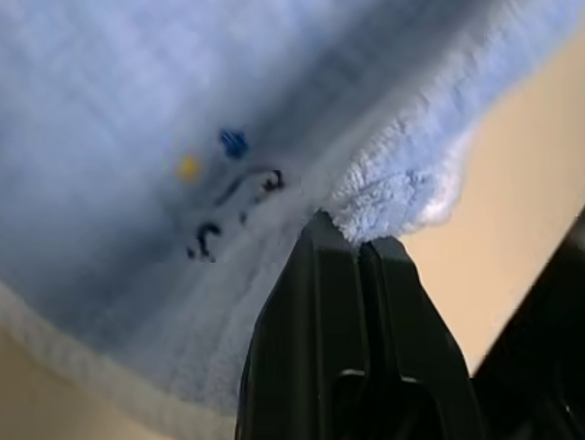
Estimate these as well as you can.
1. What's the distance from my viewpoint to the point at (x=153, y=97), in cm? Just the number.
18.3
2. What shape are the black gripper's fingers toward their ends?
Tapered, narrowing toward the tips
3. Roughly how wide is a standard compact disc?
A standard compact disc is about 12 centimetres across.
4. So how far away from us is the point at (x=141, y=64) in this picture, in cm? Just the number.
18.2
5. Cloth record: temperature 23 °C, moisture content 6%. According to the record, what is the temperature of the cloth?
23 °C
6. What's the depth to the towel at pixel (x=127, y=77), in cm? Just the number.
18.0
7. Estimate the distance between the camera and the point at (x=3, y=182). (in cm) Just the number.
16.5
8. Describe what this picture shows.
A black two-fingered gripper is pinching the edge of a light blue fabric with small embroidered marks, above a beige surface.
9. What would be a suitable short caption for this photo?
Gripper holding a blue cloth
